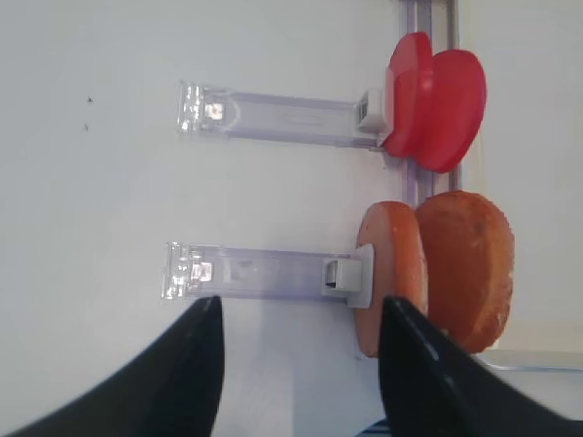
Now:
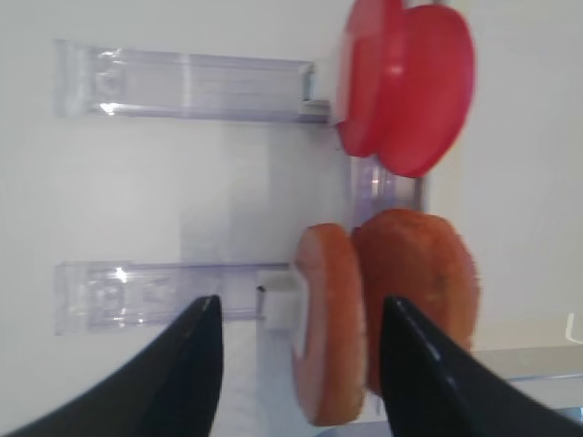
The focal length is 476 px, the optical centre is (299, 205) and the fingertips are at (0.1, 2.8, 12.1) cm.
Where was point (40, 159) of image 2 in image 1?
[163, 163]
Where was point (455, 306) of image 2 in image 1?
[495, 245]
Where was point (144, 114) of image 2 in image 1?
[240, 135]
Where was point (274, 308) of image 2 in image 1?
[344, 273]
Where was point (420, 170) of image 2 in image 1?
[452, 162]
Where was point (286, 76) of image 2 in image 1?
[343, 113]
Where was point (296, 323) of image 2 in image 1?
[362, 286]
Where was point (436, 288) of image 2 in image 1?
[477, 235]
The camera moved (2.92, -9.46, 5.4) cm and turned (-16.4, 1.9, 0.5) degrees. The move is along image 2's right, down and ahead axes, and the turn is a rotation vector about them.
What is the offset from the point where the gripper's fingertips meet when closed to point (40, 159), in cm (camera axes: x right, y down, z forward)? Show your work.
In image 1: (163, 163)
Lens distortion: small
With the camera's turn undone = (163, 163) rotated by (16.4, -1.9, -0.5) degrees = (134, 18)
Parallax in y = 18 - 159 = -141 px
Pixels from centre = 18 - 205 = -187 px
Depth = (focal length * move down - pixels from centre * move ahead) / parallax = (476 * (-9.46) - (-187) * 5.4) / (-141) = (-4502.96 - (-1009.8)) / (-141) = -3493.16 / (-141) = 24.8 cm
Right of the camera = (x - centre x) * depth / focal length = (40 - 299) * 24.8 / 476 = -13.5 cm
Down from the camera = (y - centre y) * depth / focal length = (159 - 205) * 24.8 / 476 = -2.4 cm
From the fingertips = (right, down, depth) - fingertips = (-13.5, -2.4, 24.8) - (0.1, 2.8, 12.1) = (-13.6, -5.2, 12.7) cm
Would closing now pinch that exact spot? no
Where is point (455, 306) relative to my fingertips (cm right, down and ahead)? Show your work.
In image 1: (495, 245)
Lens distortion: small
With the camera's turn undone = (495, 245) rotated by (16.4, -1.9, -0.5) degrees = (480, 106)
Parallax in y = 106 - 306 = -200 px
Pixels from centre = 106 - 205 = -99 px
Depth = (focal length * move down - pixels from centre * move ahead) / parallax = (476 * (-9.46) - (-99) * 5.4) / (-200) = (-4502.96 - (-534.6)) / (-200) = -3968.36 / (-200) = 19.8 cm
Right of the camera = (x - centre x) * depth / focal length = (455 - 299) * 19.8 / 476 = 6.5 cm
Down from the camera = (y - centre y) * depth / focal length = (306 - 205) * 19.8 / 476 = 4.2 cm
From the fingertips = (right, down, depth) - fingertips = (6.5, 4.2, 19.8) - (0.1, 2.8, 12.1) = (6.4, 1.4, 7.7) cm
Would closing now pinch that exact spot? no
